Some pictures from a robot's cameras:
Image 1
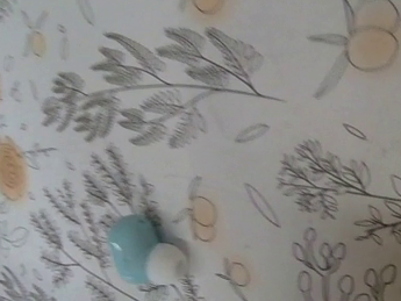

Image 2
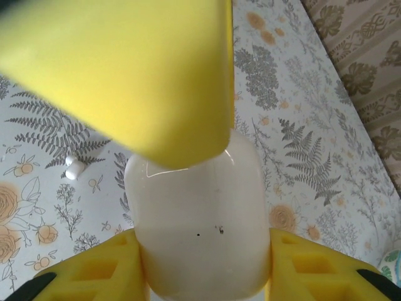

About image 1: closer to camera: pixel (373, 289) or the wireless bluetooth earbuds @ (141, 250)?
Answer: pixel (373, 289)
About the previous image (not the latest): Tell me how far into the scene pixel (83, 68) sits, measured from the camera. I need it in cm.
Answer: approximately 16.3 cm
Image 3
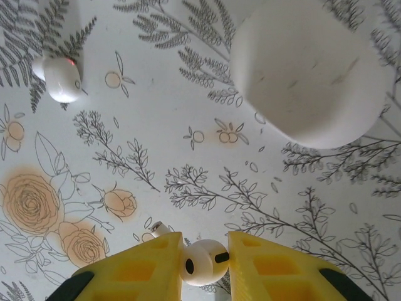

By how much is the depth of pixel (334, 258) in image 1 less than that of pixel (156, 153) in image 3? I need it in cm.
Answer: 2.2 cm
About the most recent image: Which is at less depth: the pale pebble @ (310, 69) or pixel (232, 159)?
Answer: the pale pebble @ (310, 69)
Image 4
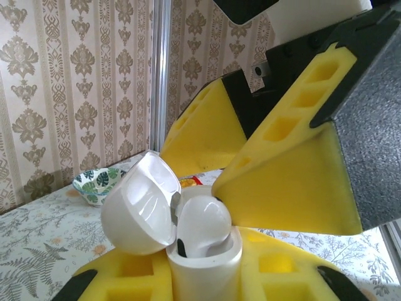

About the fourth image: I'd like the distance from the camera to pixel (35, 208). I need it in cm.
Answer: approximately 50.5 cm
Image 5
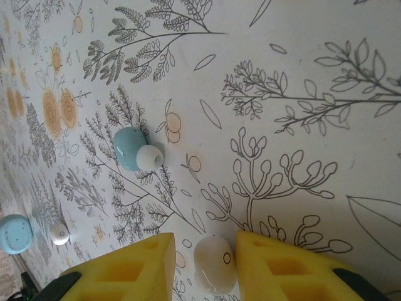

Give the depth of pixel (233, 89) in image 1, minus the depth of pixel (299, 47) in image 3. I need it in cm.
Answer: 3.5 cm
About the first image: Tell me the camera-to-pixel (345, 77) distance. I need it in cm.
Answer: approximately 9.6 cm
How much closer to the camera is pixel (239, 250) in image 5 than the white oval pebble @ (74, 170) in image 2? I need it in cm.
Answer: 18.1 cm
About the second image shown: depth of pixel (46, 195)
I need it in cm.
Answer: approximately 25.6 cm
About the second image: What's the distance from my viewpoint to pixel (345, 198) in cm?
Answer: approximately 40.3 cm
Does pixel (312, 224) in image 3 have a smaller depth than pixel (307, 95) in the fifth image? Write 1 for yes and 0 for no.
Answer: 0
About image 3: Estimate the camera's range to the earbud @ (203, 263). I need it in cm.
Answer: approximately 8.4 cm
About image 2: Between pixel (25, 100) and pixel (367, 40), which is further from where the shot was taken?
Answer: pixel (367, 40)
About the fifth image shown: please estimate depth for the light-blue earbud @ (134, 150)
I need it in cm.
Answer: approximately 11.2 cm
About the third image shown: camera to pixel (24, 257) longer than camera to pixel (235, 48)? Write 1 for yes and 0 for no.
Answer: 1
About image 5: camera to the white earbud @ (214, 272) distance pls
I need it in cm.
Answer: approximately 8.8 cm
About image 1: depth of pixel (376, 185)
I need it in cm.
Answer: approximately 9.4 cm
